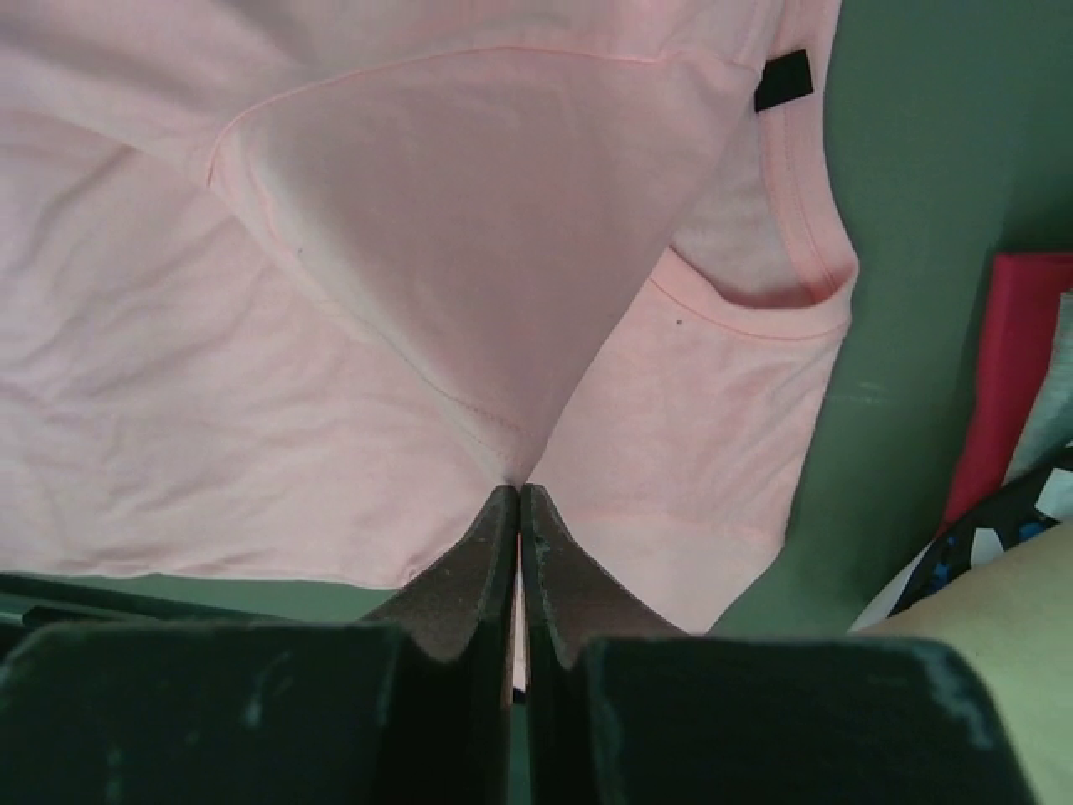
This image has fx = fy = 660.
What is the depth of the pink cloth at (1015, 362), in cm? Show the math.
True size ~ 9.4 cm
Endpoints: (989, 493), (1037, 253)
Size in pixels = sqrt((1037 - 989)**2 + (493 - 253)**2) = 245 px
Depth = focal length * true size / size in pixels = 660 * 9.4 / 245 = 25.3 cm
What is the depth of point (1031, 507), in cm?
23.1
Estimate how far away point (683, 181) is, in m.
0.257
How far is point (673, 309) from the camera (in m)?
0.290
